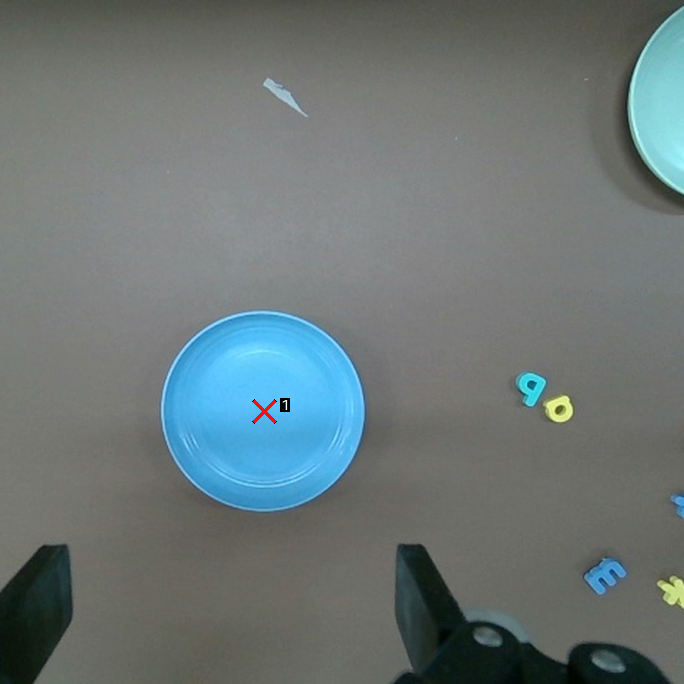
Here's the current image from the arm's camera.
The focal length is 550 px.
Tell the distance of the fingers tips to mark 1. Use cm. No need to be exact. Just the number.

39

